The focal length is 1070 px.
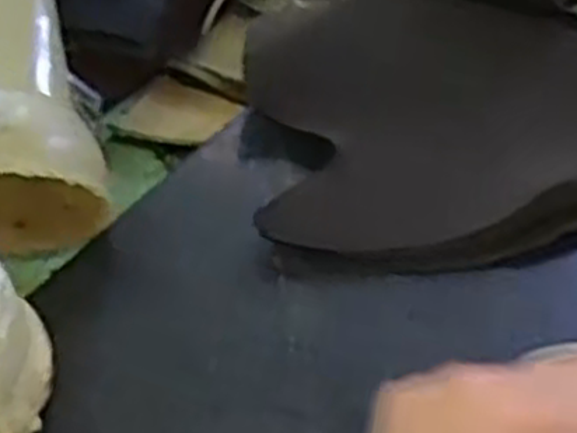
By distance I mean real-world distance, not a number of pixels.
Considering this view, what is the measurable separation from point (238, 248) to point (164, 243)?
0.094ft

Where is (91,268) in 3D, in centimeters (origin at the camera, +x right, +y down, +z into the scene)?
(-7.3, 1.9, 40.1)

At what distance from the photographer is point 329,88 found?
45.0 cm

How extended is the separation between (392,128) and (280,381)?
0.419 feet

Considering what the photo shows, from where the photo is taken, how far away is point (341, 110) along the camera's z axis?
448 mm

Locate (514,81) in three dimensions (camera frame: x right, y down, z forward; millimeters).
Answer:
(98, -58, 460)

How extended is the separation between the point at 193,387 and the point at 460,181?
0.447 ft

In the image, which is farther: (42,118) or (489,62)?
(489,62)

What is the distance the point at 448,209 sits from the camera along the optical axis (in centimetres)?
42.1

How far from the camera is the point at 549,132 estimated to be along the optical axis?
17.48 inches

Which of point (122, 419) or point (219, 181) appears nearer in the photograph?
point (122, 419)

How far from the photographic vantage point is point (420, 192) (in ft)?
1.394

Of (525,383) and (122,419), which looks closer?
(525,383)

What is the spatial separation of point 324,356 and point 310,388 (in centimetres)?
1.5

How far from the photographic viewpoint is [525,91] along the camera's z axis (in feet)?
1.500

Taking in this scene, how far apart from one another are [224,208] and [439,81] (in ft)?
0.365

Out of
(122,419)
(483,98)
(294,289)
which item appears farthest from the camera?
(483,98)

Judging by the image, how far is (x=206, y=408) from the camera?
14.44 inches

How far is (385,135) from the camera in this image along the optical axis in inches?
17.50

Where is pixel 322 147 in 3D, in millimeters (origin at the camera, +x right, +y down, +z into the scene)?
(14, -28, 444)

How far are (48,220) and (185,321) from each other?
84 millimetres

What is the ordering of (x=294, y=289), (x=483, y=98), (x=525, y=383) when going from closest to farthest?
(x=525, y=383) → (x=294, y=289) → (x=483, y=98)

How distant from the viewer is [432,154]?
17.26 inches
